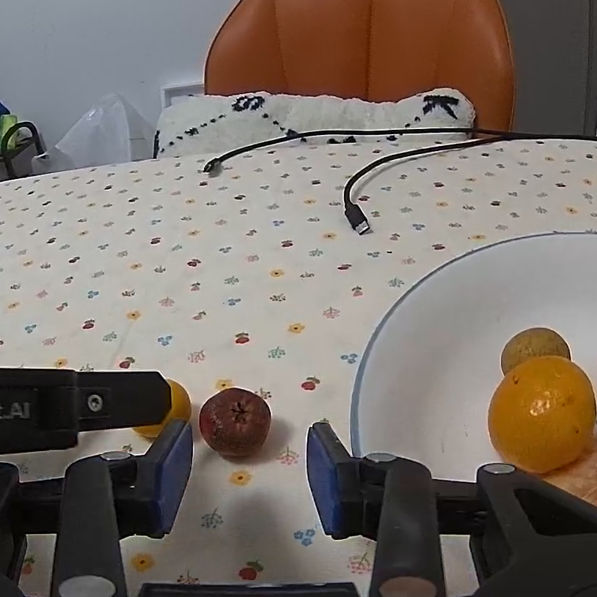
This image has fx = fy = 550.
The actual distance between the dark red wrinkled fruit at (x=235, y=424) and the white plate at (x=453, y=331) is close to 92 mm.
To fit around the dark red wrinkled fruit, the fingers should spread 27 mm.
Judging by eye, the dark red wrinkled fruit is 196 mm from the camera.
